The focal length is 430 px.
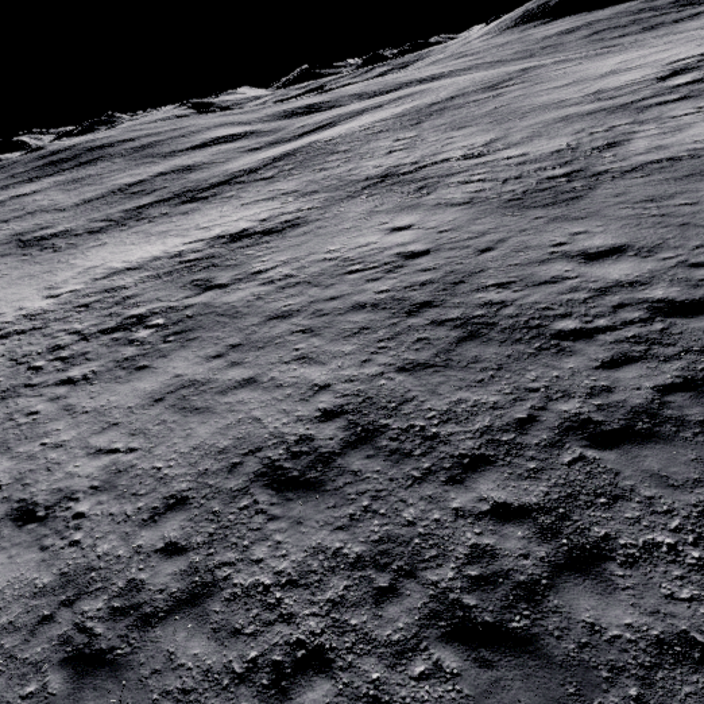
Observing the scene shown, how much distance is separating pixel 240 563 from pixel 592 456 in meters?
6.19

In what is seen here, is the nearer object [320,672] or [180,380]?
[320,672]

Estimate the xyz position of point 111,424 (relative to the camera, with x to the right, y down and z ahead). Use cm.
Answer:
(-648, 195, 1103)

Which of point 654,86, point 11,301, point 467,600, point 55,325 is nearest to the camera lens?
point 467,600

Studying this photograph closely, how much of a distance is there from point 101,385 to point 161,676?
9599 millimetres

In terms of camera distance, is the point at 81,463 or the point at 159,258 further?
the point at 159,258

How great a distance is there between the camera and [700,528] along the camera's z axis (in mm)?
6166

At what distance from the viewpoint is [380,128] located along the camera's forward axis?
38797 millimetres

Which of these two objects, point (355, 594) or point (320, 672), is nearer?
point (320, 672)

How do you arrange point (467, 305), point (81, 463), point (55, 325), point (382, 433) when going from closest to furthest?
point (382, 433) → point (81, 463) → point (467, 305) → point (55, 325)

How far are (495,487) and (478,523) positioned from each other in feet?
2.50

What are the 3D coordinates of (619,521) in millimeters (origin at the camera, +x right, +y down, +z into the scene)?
(3889, 2496, 6449)

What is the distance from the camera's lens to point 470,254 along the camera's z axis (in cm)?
1446

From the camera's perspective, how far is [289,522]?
7471 mm

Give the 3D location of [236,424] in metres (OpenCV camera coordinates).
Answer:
(-2.76, 1.73, 9.96)

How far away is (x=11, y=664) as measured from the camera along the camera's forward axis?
20.2ft

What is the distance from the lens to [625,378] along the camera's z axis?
28.4 ft

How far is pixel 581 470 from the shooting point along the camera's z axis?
23.8 feet

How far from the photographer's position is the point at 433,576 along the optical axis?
628 cm

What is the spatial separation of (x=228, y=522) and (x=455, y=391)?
17.4 feet

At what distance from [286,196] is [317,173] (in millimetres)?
3962

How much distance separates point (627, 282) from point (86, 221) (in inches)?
1675

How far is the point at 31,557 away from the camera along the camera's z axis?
7779 mm
